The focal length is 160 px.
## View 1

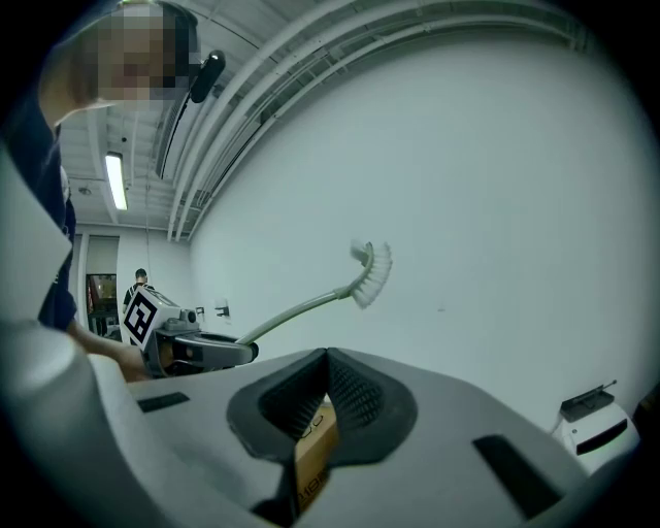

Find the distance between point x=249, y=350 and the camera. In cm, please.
17.1
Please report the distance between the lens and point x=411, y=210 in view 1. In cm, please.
48.9
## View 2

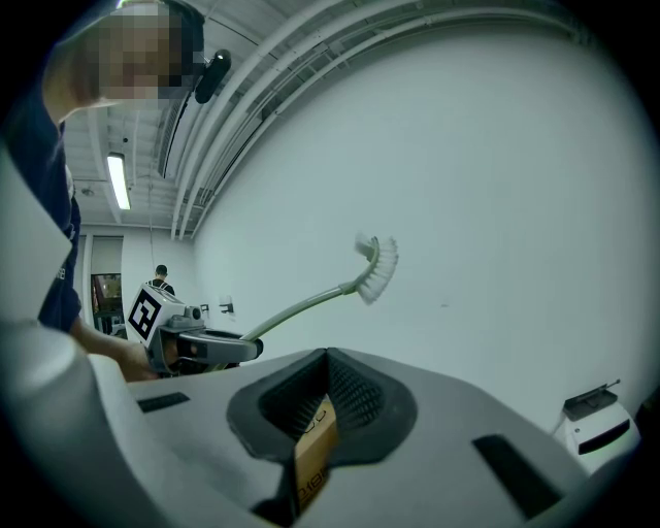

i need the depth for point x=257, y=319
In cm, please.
103.6
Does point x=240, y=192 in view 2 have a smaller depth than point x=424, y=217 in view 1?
no
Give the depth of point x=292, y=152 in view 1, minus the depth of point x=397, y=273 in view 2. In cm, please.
32.6
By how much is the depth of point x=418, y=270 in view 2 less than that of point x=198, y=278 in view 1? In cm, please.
148.1
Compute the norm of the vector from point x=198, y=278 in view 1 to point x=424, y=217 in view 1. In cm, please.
277.4
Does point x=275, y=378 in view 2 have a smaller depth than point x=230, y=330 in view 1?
yes
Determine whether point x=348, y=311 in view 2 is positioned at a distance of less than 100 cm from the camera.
yes
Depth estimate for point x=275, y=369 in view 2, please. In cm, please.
7.2
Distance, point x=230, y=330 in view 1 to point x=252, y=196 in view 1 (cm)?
121.0
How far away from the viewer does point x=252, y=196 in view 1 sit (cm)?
106.9
